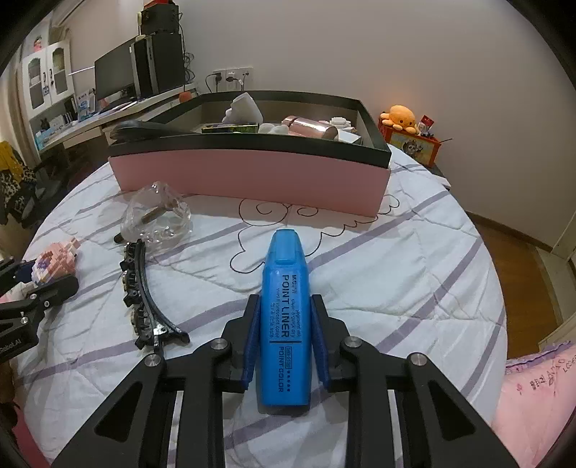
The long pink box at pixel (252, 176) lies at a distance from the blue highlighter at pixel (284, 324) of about 4.6 in.
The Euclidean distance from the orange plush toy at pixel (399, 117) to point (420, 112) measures 10.8 in.
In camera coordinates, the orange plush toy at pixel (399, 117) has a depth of 32.1 in.
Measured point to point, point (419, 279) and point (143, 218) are 7.9 in apart.
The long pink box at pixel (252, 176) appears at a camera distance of 6.6 in.
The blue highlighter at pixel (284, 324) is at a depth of 3.7 in.
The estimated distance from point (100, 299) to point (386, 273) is 7.7 in.
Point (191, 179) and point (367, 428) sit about 8.0 in from each other.
